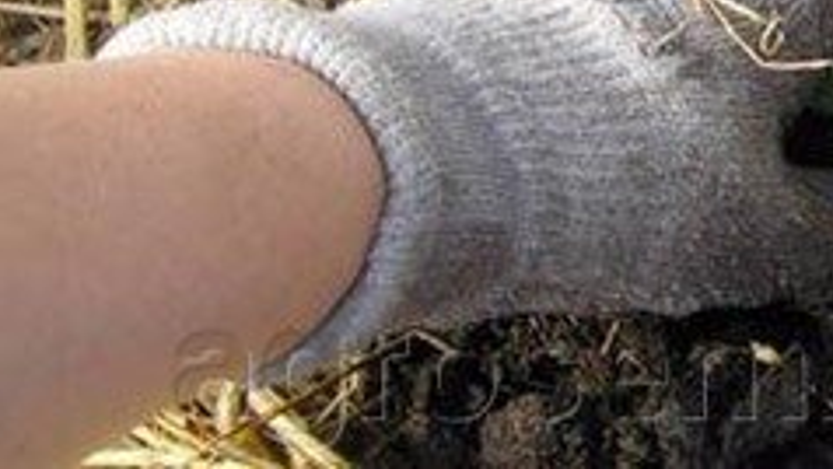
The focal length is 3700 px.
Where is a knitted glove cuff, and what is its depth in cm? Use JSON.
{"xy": [404, 148], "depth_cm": 74.1}
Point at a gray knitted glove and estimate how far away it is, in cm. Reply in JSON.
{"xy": [638, 75], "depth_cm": 77.9}
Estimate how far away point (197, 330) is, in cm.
71.6
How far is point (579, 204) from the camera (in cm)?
77.3
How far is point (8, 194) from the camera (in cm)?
69.0
